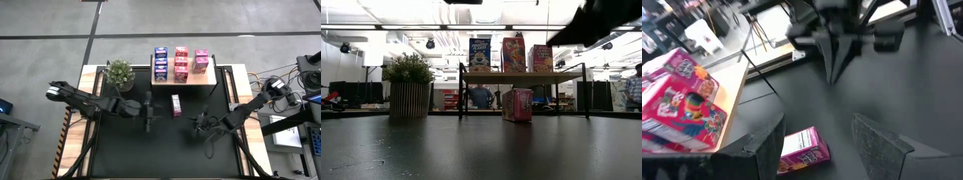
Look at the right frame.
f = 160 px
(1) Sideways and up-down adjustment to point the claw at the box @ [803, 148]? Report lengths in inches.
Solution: left: 0.4, down: 5.6
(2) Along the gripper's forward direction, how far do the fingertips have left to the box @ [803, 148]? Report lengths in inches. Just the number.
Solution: 5.7
